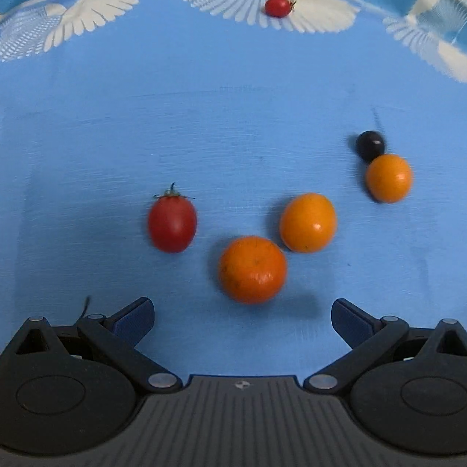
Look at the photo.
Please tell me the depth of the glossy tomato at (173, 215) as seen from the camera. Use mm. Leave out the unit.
151
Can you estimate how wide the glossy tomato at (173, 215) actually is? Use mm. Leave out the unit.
32
